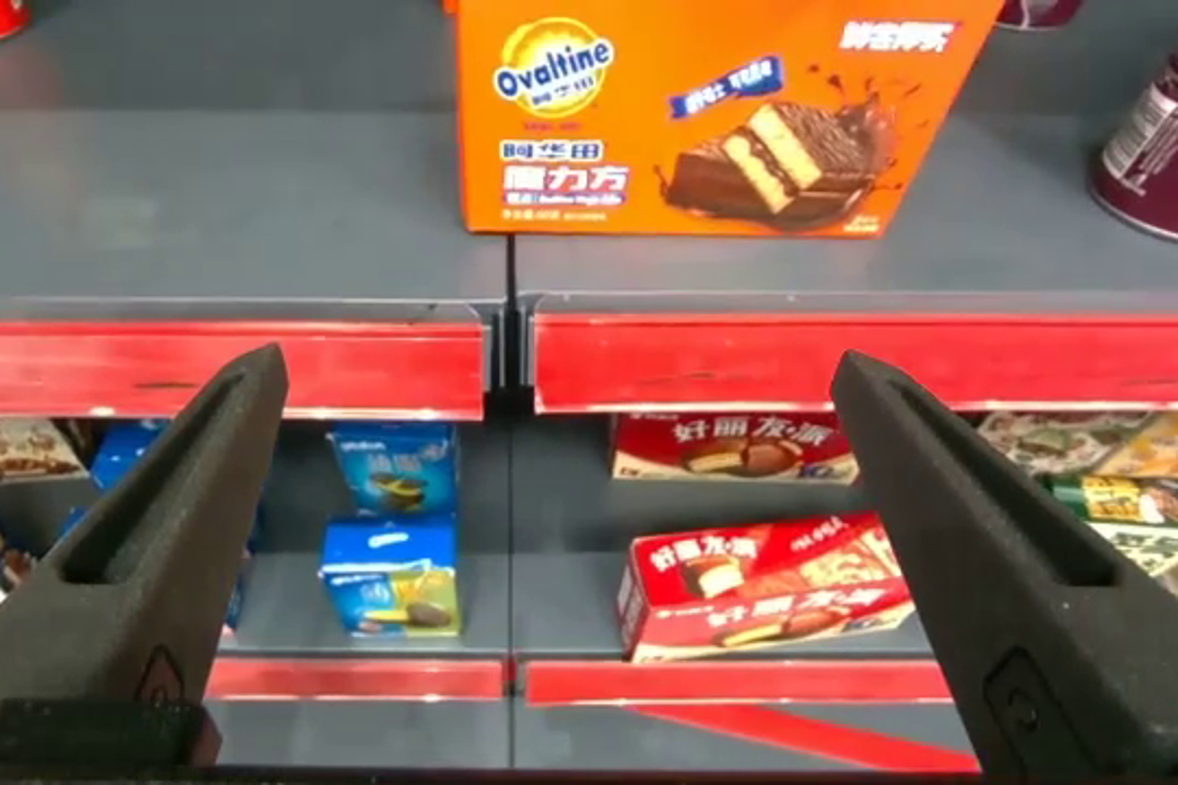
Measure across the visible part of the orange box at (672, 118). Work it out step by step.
True span ~ 17.7 cm
Edge pixels: (461, 118), (943, 118)
Span in the image = 943 - 461 = 482 px
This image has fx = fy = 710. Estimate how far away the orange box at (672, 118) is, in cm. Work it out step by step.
Depth = focal length * true span / span in the image = 710 * 17.7 / 482 = 26.1 cm
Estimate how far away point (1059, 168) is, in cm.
33.1
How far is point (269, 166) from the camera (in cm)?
33.5
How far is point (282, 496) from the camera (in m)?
0.64
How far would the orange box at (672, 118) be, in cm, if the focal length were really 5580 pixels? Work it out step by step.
Depth = focal length * true span / span in the image = 5580 * 17.7 / 482 = 204.9 cm
